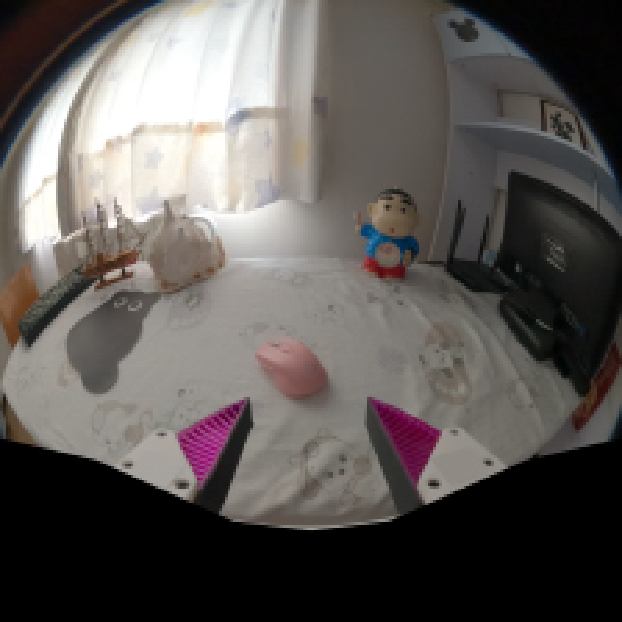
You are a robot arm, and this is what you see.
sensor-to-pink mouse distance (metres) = 0.291
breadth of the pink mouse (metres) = 0.057
